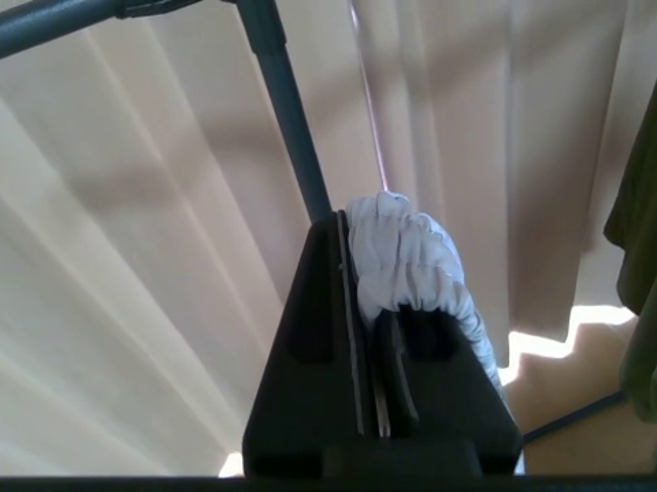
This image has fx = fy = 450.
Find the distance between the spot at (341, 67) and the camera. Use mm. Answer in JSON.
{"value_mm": 528}
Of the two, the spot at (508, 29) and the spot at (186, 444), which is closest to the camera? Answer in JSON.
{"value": "spot at (508, 29)"}
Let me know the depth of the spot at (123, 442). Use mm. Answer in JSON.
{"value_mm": 874}
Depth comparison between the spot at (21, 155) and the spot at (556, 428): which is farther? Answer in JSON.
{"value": "spot at (556, 428)"}
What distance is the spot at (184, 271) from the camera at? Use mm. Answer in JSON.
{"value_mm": 671}
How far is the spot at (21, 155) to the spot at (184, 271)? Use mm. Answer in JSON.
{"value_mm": 265}
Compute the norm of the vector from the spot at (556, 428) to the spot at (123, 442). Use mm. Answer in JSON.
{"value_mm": 976}
